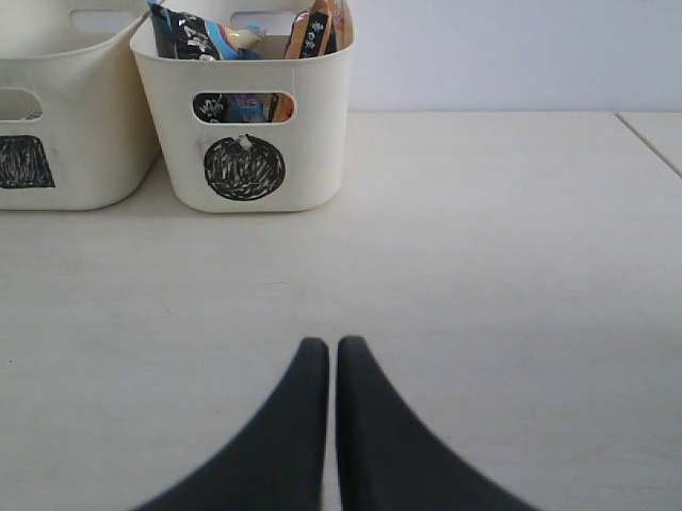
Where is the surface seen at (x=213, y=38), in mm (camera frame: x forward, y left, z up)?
(494, 117, 183)

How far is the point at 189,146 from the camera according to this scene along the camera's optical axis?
1.402ft

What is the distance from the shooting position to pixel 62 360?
0.34 meters

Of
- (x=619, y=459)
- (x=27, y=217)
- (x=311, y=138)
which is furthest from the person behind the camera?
(x=27, y=217)

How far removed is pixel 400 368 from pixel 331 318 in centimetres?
6.2

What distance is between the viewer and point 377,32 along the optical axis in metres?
0.61

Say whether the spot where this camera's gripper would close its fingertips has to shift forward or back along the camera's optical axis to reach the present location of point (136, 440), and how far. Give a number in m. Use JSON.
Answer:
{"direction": "forward", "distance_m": 0.173}

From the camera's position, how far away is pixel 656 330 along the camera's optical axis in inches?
14.31

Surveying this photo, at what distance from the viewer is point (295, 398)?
0.09 m

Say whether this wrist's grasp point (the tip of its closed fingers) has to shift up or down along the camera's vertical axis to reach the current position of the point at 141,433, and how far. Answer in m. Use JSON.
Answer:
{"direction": "down", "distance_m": 0.080}

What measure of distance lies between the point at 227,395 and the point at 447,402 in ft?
0.43

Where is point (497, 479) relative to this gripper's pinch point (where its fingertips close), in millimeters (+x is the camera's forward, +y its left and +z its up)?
(155, -82, -96)

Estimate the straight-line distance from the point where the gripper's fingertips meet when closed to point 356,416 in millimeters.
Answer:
38

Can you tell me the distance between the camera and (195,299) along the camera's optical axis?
0.39m

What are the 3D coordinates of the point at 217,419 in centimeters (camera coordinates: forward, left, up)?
(30.4, 7.0, -10.7)

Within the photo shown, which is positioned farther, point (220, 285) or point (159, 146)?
point (159, 146)

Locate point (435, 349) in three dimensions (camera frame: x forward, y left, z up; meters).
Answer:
(0.347, -0.063, -0.076)

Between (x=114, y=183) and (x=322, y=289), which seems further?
(x=114, y=183)

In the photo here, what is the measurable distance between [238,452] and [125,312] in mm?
334

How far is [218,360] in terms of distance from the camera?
1.114 ft

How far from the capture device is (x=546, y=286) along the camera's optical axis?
15.69 inches

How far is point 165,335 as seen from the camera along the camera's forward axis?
1.172ft

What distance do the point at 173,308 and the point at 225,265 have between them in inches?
2.22

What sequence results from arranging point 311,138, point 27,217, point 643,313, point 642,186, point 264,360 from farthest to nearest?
point 642,186 > point 27,217 > point 311,138 > point 643,313 > point 264,360

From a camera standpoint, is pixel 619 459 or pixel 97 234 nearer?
pixel 619 459

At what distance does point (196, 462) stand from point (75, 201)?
0.937 feet

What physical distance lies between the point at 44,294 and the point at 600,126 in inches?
23.94
